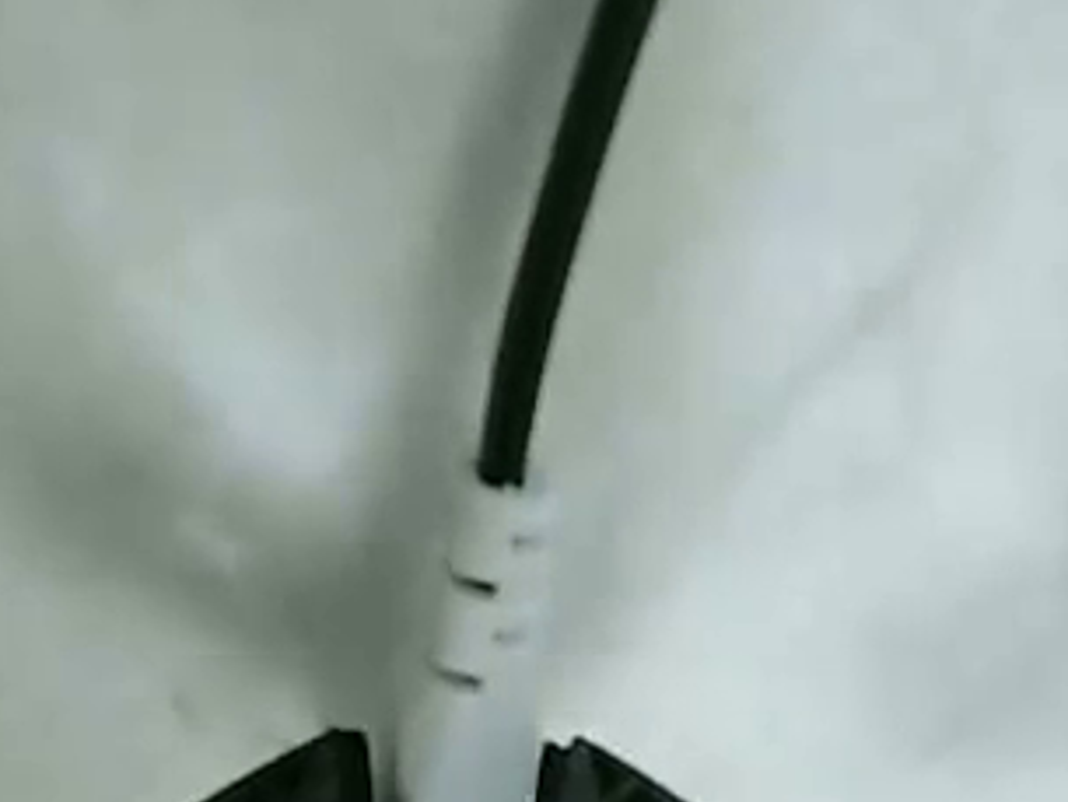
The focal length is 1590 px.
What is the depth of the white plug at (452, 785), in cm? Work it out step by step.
Actual span ~ 1.1 cm
Endpoints: (392, 776), (531, 797)
Span in the image = sqrt((531 - 392)**2 + (797 - 776)**2) = 141 px
Depth = focal length * actual span / span in the image = 1590 * 1.1 / 141 = 12.4 cm
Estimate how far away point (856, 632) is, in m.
0.120
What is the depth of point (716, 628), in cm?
12.1
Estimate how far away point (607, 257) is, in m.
0.103
